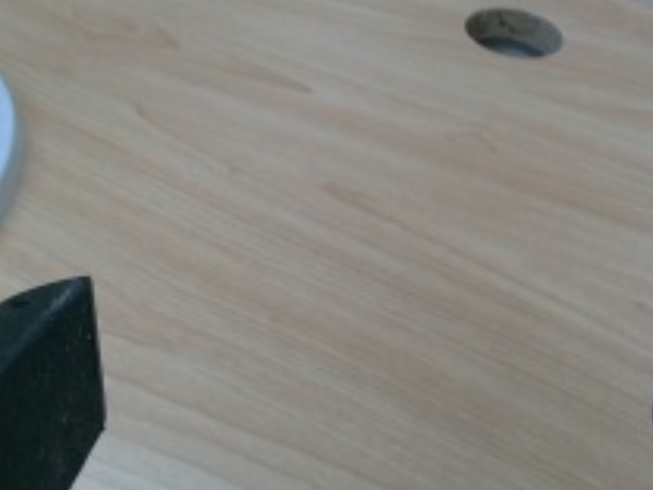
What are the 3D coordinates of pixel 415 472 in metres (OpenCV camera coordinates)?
(0.023, 0.059, 0.175)

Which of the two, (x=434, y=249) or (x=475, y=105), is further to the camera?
(x=475, y=105)

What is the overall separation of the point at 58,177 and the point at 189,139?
0.051m

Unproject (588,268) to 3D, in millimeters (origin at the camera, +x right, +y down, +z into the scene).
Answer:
(89, 8, 232)

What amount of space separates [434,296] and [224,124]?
0.115m

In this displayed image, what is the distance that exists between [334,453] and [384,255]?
7.5 cm

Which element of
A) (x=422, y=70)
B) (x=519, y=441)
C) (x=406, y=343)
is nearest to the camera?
(x=519, y=441)

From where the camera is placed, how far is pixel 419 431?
184 millimetres

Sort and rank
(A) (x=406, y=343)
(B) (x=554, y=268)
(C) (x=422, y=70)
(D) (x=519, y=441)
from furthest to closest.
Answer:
(C) (x=422, y=70), (B) (x=554, y=268), (A) (x=406, y=343), (D) (x=519, y=441)

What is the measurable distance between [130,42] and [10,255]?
13.7 cm

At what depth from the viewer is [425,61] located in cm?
32.0

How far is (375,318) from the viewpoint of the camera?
21.0 centimetres

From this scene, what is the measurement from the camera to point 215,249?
0.226 meters

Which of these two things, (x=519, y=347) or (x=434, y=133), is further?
(x=434, y=133)

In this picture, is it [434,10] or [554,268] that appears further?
[434,10]

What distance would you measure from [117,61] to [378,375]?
193 mm

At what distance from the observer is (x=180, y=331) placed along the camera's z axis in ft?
0.662

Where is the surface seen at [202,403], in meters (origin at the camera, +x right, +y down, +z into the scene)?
(-0.034, 0.044, 0.185)

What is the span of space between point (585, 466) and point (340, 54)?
0.696ft

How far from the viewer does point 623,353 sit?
20.7cm

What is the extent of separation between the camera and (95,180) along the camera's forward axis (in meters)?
0.246

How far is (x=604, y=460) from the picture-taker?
7.14 inches

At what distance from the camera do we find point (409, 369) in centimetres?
19.8
